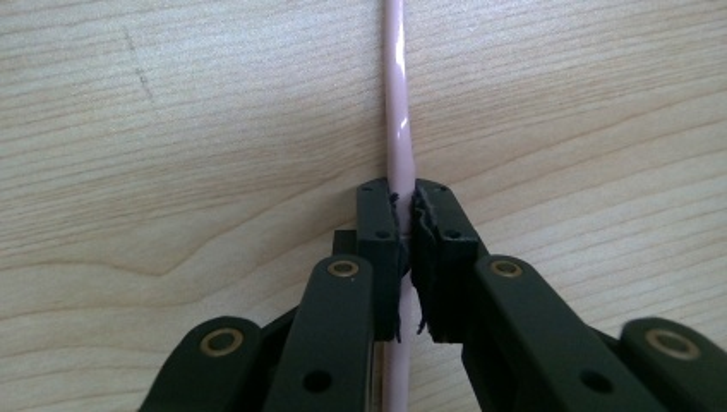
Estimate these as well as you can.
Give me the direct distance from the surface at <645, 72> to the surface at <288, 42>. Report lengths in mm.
102 mm
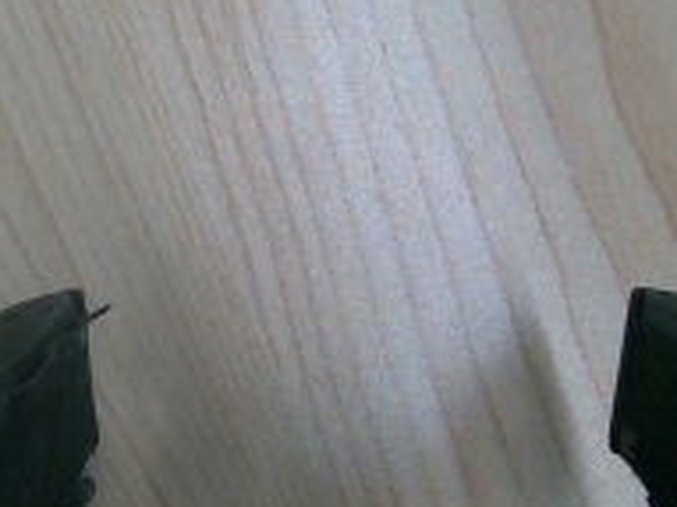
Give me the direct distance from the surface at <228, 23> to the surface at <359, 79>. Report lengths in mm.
23 mm
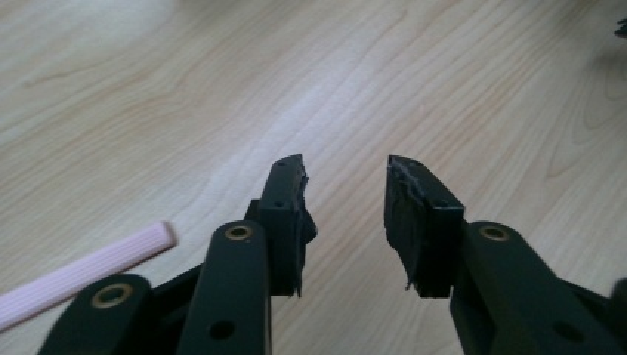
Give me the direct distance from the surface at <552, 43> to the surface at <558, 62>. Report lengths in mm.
14 mm
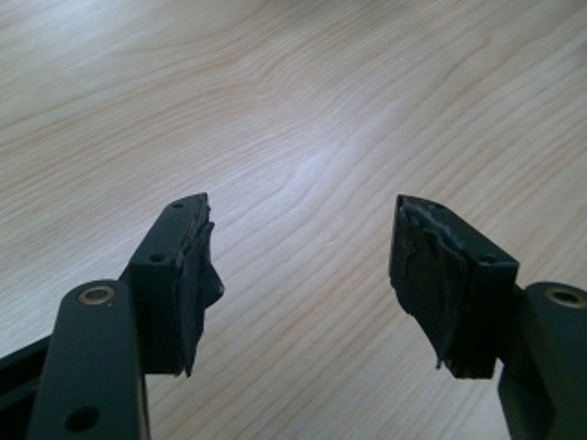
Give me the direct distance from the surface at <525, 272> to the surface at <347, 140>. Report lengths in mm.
104 mm
